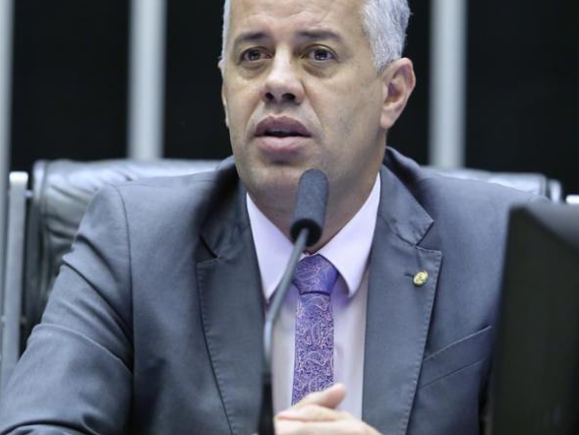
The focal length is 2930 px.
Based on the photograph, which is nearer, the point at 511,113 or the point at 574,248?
the point at 574,248

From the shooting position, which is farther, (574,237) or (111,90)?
(111,90)

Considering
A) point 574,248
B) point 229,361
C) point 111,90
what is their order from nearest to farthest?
point 574,248, point 229,361, point 111,90

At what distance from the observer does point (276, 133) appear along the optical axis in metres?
4.28

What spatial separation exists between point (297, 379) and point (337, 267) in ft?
0.91

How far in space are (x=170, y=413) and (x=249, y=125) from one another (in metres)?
0.45

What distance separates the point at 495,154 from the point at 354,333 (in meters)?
2.84

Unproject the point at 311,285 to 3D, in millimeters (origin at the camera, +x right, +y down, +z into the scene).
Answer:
(32, 100, 4290)

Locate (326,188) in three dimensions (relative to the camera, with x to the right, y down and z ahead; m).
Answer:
(0.04, -0.03, 3.28)

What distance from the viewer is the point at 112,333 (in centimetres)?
421

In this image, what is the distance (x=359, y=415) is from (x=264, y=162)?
39 centimetres

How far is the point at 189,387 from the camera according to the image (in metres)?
4.14

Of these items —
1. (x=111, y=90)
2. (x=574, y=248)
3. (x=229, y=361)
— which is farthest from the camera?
(x=111, y=90)

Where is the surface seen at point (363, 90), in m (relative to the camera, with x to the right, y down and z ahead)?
(0.11, -0.20, 4.48)

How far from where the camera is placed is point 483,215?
454 cm

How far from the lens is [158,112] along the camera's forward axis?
23.2 ft

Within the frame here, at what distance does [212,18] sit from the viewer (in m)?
7.09

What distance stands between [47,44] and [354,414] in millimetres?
3015

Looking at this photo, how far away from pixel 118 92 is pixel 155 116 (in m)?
0.13

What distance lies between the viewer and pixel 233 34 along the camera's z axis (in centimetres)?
440

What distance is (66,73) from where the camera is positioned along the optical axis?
706 cm

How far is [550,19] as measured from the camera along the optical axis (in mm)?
7072

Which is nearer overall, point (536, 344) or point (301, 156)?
point (536, 344)
